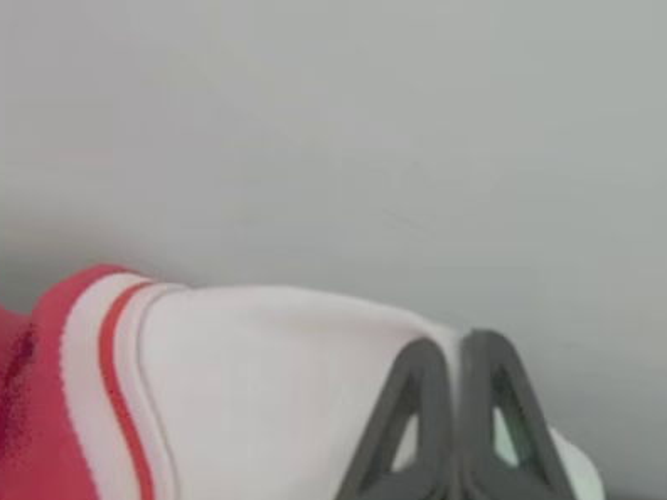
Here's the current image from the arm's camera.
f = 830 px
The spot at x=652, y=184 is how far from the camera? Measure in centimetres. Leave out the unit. 29.6
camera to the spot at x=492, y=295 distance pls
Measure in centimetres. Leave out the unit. 35.7
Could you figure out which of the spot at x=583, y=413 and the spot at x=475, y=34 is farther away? spot at x=583, y=413
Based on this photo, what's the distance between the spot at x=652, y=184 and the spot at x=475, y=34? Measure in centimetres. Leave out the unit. 9.2
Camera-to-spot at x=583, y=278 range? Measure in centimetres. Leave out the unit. 34.0
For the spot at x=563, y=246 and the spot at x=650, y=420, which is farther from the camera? spot at x=650, y=420
